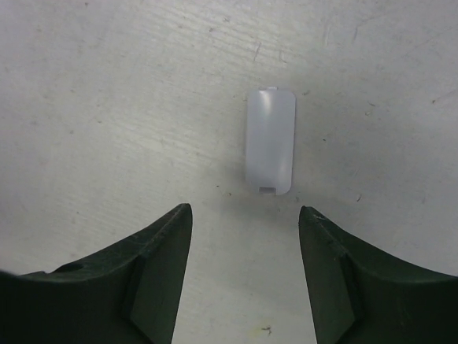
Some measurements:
* **range to the translucent white cover at 270,106 from gripper tips (centimeters):** 6.6
